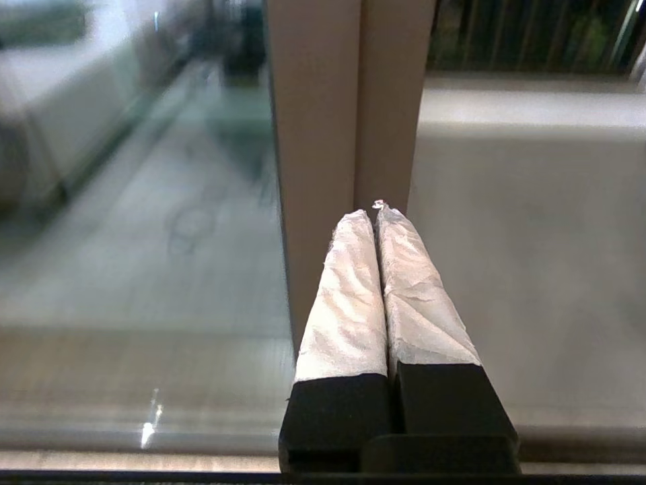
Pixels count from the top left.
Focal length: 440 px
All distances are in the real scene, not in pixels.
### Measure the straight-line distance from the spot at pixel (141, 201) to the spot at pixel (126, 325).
It's about 54.9 cm.

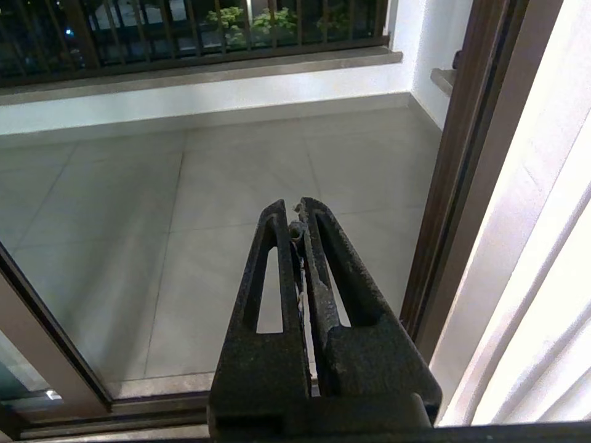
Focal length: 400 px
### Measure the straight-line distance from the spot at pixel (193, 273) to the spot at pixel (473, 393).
It's about 83.7 cm.

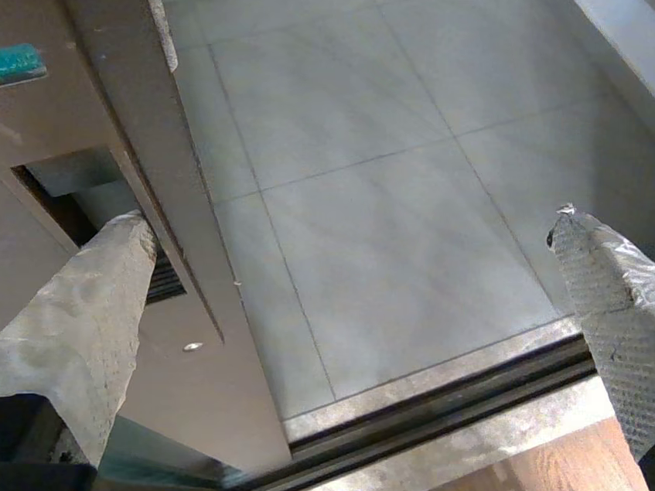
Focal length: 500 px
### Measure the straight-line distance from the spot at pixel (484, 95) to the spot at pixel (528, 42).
It's about 27.8 cm.

